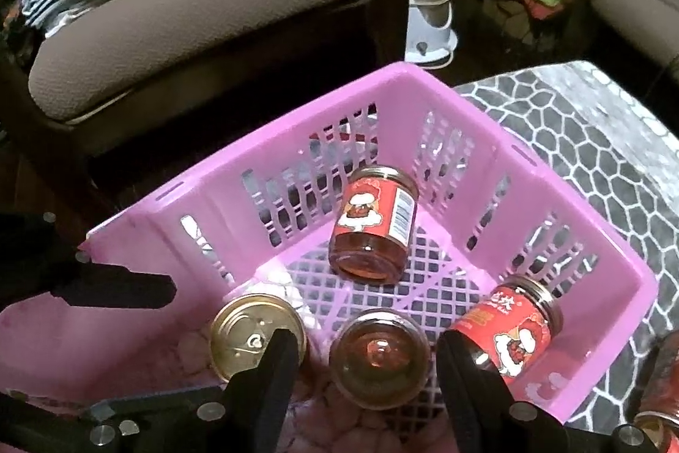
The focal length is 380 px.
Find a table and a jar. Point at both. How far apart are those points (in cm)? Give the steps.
Table: at (643, 145), depth ≈ 31.3 cm
Jar: at (380, 359), depth ≈ 16.6 cm
Offset across the image ≈ 33.0 cm
Depth offset = 31.3 - 16.6 = 14.7 cm
Straight-line distance = sqrt(offset across the image^2 + depth offset^2) = sqrt(33.0^2 + 14.7^2) = 36.1 cm
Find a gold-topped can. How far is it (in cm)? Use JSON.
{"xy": [252, 335], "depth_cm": 17.1}
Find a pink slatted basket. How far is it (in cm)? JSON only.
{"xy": [637, 280], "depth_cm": 14.7}
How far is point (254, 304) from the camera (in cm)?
18.0
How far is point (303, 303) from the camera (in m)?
0.242
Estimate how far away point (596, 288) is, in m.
0.174
